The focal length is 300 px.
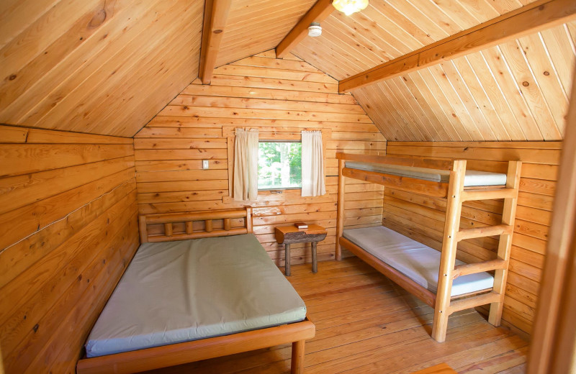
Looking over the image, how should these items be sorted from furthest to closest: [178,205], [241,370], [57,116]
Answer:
[178,205]
[241,370]
[57,116]

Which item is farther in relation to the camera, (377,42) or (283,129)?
(283,129)

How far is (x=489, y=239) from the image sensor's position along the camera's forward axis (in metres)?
2.89

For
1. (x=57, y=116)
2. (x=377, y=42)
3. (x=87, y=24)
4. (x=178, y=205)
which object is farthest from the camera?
(x=178, y=205)

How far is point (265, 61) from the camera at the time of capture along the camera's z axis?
3627 millimetres

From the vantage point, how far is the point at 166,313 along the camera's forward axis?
6.31 feet

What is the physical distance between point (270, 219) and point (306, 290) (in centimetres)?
103

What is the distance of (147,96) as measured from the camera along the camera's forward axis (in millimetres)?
2475

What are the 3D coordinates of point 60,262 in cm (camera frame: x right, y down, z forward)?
(-110, 36, 144)

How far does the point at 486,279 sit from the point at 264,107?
9.72 feet

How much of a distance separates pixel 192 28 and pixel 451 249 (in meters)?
2.58

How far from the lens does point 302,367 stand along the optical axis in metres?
2.06

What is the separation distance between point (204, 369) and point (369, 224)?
3053 millimetres

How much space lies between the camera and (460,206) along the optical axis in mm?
2381

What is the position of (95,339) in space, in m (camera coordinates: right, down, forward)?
(-1.08, 0.86, 1.67)

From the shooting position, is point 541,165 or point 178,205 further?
point 178,205

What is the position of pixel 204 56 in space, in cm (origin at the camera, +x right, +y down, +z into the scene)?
(-74, -115, 261)

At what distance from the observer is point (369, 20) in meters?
2.38

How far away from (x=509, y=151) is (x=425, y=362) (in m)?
1.96

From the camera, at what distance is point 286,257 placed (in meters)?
3.71

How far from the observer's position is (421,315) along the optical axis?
9.62 feet

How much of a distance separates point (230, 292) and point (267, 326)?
42 centimetres

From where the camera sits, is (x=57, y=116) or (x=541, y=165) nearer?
(x=57, y=116)
